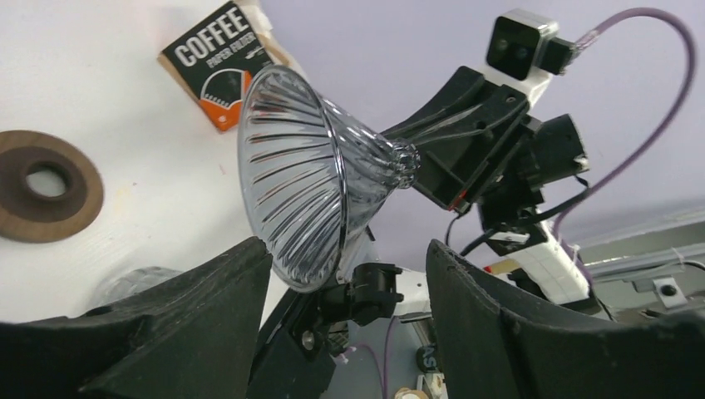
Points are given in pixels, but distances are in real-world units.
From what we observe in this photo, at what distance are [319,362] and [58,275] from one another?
1.283ft

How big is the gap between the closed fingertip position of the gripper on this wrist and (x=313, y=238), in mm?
27

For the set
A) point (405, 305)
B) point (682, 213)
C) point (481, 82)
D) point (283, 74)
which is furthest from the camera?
point (682, 213)

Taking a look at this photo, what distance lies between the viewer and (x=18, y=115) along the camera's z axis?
12.65 inches

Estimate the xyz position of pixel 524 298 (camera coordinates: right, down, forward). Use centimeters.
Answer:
(3.9, 2.2, 8.4)

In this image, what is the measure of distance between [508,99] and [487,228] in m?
0.151

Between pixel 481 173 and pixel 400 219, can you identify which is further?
pixel 400 219

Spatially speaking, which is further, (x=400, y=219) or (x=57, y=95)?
(x=400, y=219)

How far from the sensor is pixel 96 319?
6.3 cm

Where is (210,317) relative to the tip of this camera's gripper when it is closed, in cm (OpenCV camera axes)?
(-3.2, 1.3, -5.8)

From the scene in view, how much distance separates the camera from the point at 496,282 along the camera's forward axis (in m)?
0.095

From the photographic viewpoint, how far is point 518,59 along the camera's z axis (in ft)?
0.907

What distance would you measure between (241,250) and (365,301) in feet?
1.458

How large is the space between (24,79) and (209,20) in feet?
0.680

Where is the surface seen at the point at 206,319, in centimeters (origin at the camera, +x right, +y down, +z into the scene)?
(-3.7, 2.9, 8.9)

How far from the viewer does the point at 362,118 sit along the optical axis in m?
0.782

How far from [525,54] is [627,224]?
66.6 cm

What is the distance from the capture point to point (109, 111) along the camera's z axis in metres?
0.398

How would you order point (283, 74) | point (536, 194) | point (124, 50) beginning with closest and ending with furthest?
point (283, 74) < point (536, 194) < point (124, 50)

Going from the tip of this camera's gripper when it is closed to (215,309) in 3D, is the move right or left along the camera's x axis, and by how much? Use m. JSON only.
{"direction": "left", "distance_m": 0.032}

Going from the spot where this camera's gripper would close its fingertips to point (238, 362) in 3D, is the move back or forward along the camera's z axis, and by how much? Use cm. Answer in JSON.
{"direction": "back", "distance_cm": 3.9}

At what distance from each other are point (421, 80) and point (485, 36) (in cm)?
13.7

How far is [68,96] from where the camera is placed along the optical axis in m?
0.364

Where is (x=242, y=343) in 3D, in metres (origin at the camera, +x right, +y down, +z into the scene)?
(-0.037, 0.045, 0.115)

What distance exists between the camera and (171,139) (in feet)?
1.514

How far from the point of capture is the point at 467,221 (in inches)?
32.37

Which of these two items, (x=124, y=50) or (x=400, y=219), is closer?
(x=124, y=50)
